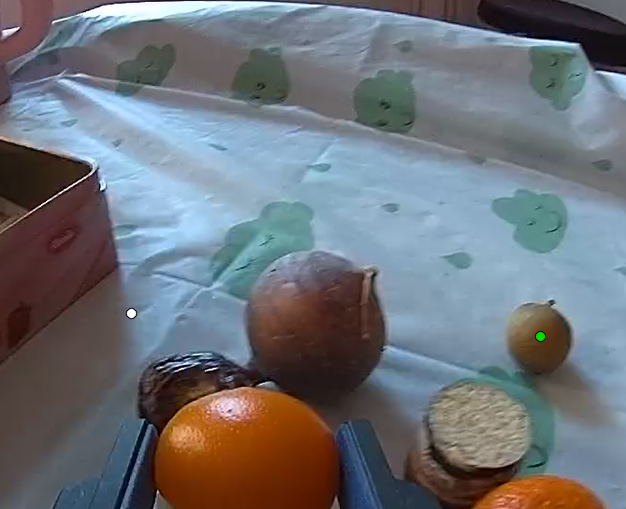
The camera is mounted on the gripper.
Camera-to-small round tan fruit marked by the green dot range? ~0.198 m
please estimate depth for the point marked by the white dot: ~0.223 m
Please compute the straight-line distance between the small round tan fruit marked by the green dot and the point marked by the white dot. ~0.159 m
